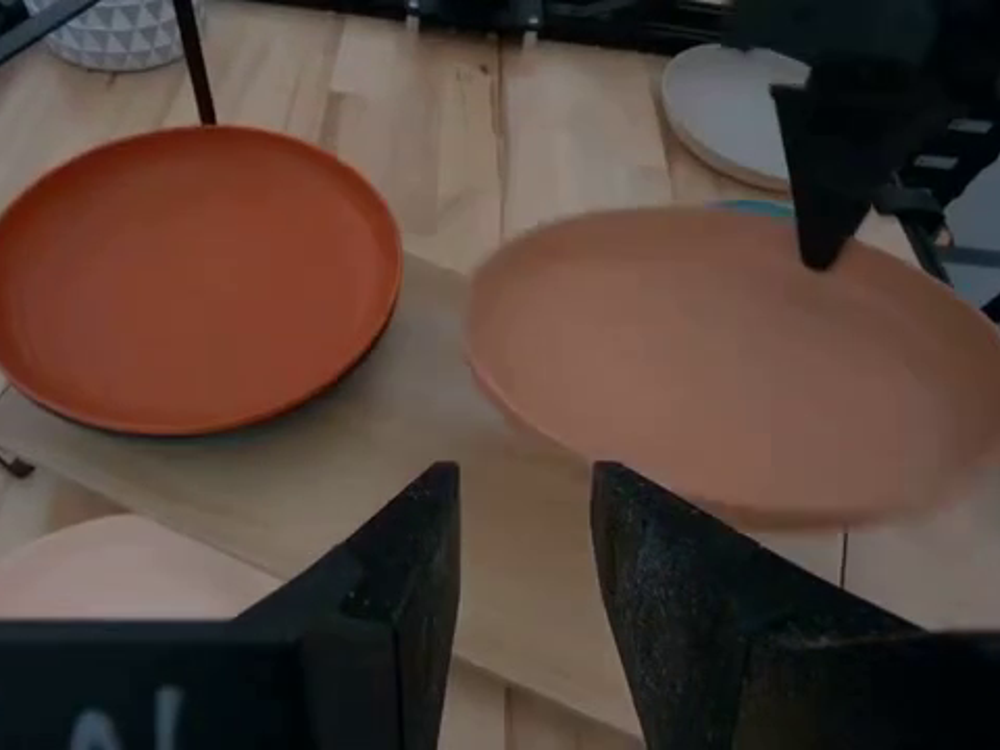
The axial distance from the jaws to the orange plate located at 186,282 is 23.0 cm.
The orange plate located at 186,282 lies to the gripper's left.
